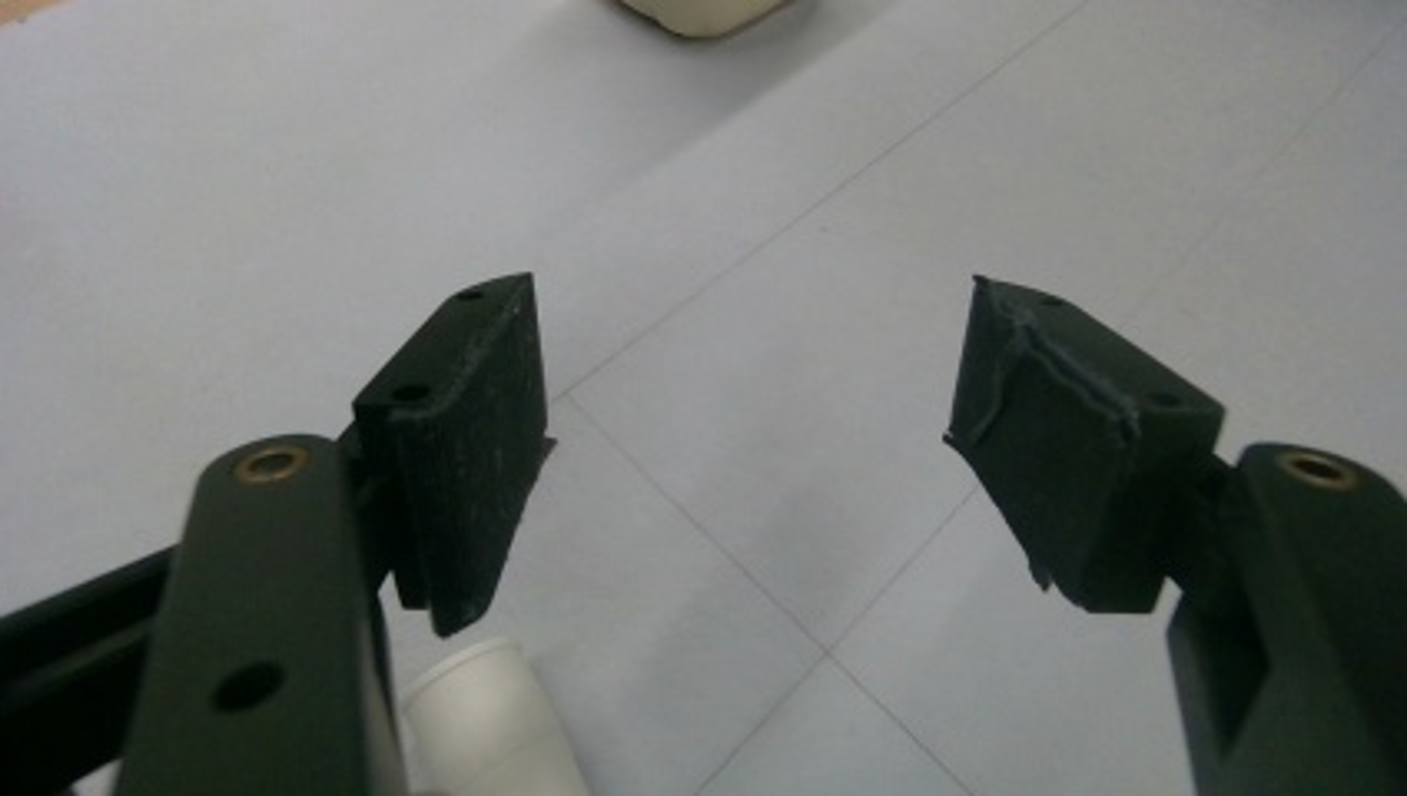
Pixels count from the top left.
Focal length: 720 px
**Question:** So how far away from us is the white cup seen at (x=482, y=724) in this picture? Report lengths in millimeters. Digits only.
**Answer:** 129

